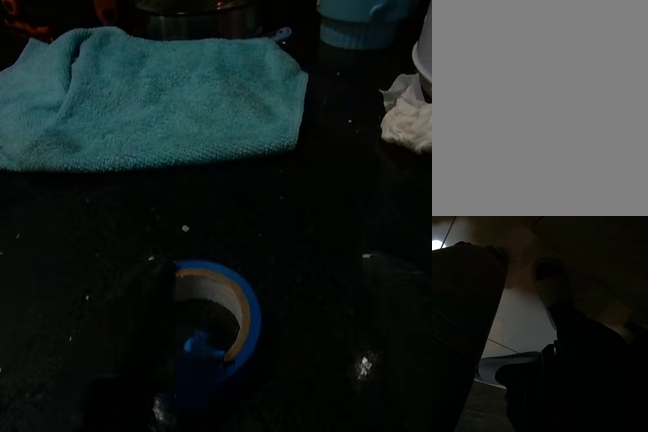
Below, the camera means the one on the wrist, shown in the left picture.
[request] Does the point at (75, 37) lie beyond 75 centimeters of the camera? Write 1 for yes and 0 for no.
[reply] 0
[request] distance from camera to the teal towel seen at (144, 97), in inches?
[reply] 10.3 inches
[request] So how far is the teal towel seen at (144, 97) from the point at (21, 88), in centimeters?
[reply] 9.7 centimeters
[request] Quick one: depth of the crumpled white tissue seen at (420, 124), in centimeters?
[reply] 22.6 centimeters
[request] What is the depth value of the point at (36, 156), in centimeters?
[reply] 23.1 centimeters
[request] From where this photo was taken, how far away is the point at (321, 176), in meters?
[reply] 0.217 meters
